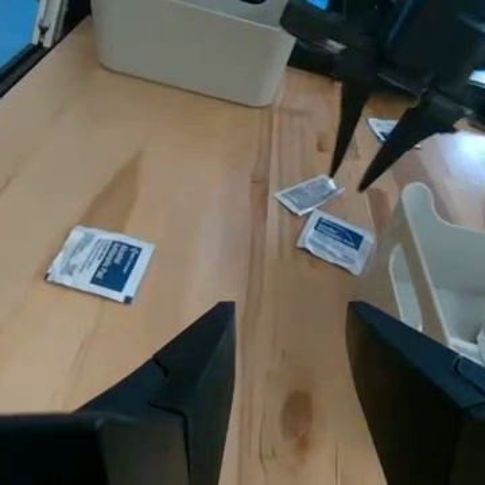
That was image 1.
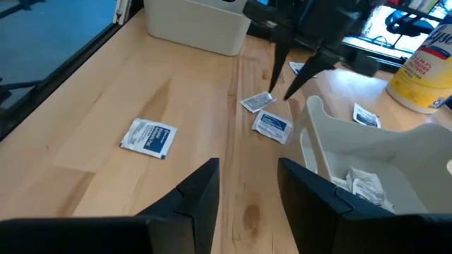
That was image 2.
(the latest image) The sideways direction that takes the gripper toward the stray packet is left.
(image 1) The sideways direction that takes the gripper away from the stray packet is right.
